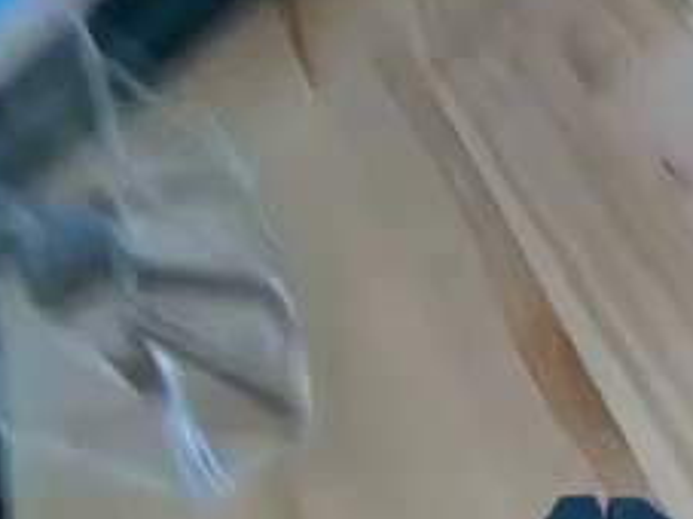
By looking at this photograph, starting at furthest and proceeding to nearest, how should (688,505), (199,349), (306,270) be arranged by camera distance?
(306,270), (199,349), (688,505)

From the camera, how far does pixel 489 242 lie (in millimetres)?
314

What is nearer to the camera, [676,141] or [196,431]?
[676,141]

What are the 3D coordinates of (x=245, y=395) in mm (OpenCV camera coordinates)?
(-32, 45, 332)

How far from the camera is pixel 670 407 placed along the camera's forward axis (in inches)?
9.67

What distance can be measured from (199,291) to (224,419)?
1.75 inches

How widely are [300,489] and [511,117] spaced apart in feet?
0.463

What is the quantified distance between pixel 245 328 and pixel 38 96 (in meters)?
0.232

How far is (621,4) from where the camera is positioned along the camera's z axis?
0.328 metres

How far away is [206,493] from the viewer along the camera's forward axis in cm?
33.8

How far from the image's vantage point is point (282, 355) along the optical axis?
0.339 metres

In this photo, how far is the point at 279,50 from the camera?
0.441m

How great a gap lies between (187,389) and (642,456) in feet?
0.511

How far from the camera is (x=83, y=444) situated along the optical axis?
1.285 feet

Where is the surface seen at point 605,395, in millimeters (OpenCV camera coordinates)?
(71, 37, 260)

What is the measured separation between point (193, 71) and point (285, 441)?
0.691 feet

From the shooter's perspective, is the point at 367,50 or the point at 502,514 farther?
the point at 367,50

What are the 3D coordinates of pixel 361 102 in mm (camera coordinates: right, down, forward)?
(8, -59, 388)

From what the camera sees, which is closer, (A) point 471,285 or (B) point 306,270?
(A) point 471,285

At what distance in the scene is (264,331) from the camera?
34.2cm

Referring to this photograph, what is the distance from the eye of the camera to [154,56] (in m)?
0.485

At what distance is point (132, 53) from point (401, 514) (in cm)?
28.5

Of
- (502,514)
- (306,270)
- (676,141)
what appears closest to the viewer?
(502,514)
